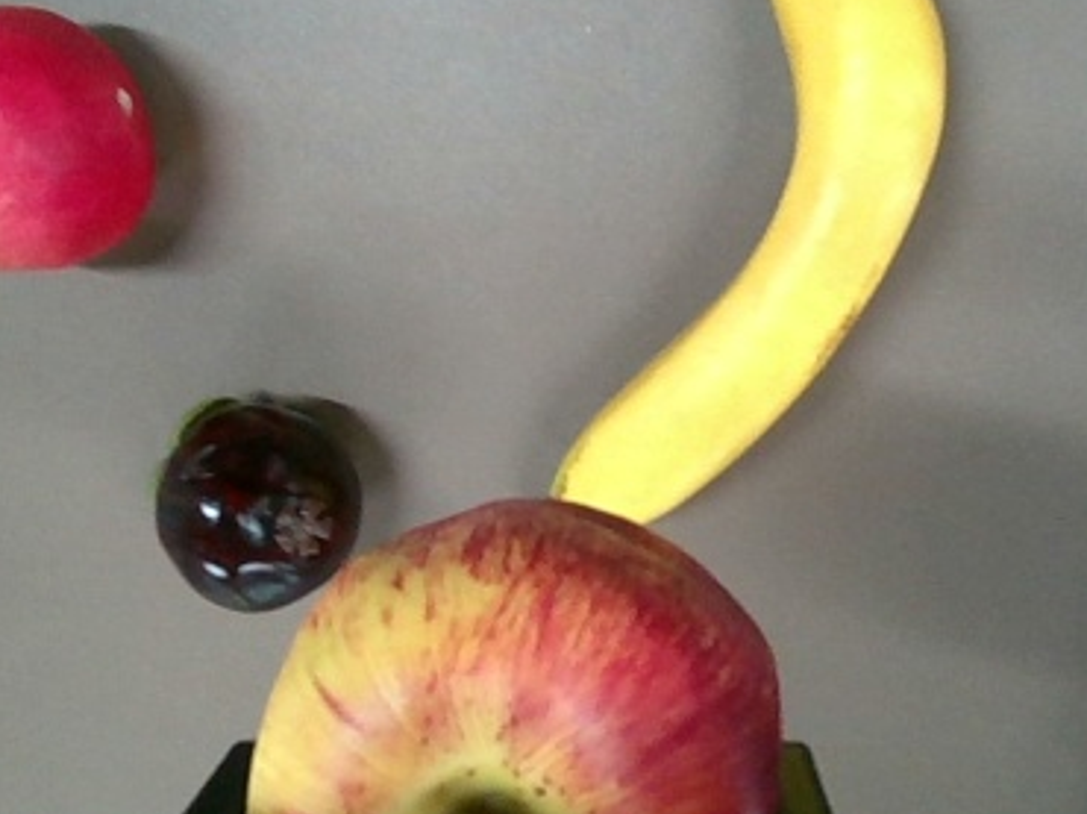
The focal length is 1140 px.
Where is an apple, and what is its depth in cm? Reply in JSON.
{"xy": [515, 791], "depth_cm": 12.9}
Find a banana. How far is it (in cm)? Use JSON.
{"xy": [862, 36], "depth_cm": 27.8}
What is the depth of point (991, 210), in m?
0.316
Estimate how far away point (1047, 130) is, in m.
0.308
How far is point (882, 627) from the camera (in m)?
0.352
